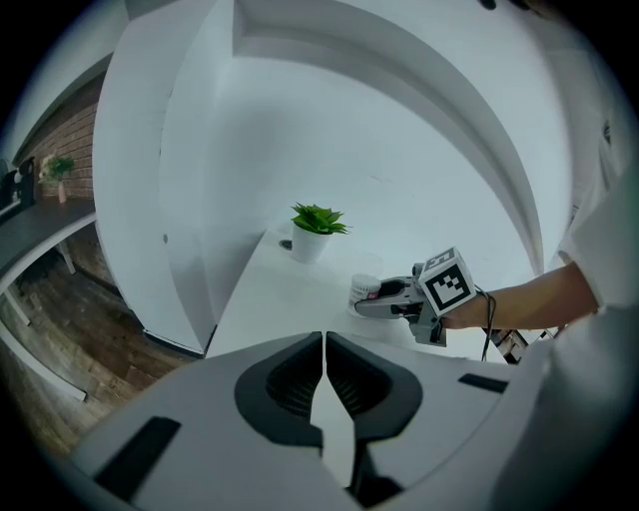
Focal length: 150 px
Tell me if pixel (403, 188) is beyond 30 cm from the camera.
yep

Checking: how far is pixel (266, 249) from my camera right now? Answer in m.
0.406 m

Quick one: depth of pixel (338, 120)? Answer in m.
0.369 m

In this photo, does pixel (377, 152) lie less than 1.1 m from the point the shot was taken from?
yep

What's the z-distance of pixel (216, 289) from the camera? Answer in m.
0.630 m

